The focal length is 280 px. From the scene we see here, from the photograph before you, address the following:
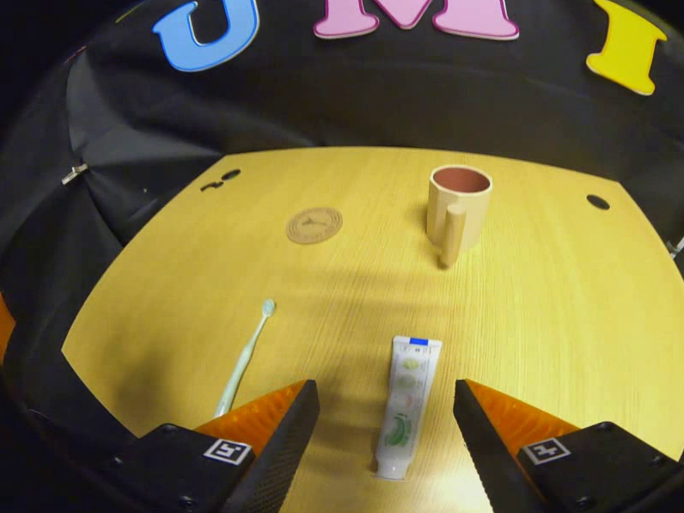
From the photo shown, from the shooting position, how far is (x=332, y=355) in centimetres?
28.0

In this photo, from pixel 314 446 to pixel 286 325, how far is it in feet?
0.533

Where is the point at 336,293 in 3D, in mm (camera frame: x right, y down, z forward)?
(-8, 52, 340)

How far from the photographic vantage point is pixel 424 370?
0.775ft

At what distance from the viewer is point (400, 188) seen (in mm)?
495

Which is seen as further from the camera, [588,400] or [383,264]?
[383,264]

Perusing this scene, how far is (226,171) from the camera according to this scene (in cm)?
70.9

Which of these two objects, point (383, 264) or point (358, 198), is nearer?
point (383, 264)

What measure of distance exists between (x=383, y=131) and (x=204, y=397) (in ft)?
2.164

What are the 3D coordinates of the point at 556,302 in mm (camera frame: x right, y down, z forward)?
(264, 66, 264)

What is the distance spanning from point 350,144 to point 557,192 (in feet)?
1.650

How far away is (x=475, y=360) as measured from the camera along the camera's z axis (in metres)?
0.242

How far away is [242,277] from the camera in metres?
0.388

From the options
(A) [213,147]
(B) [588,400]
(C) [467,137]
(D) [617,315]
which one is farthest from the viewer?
(A) [213,147]

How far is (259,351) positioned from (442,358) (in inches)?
8.07

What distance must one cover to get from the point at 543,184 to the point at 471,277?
0.351 metres

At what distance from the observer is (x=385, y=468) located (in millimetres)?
165

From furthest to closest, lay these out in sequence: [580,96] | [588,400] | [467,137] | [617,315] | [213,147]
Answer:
[213,147]
[467,137]
[580,96]
[617,315]
[588,400]

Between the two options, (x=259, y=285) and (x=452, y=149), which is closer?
(x=259, y=285)

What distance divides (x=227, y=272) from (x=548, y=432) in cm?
42.7

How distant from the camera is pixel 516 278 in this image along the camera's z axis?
0.305m

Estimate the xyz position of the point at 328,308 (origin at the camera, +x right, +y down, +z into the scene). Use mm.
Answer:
(-17, 70, 326)

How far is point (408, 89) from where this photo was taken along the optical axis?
451 millimetres
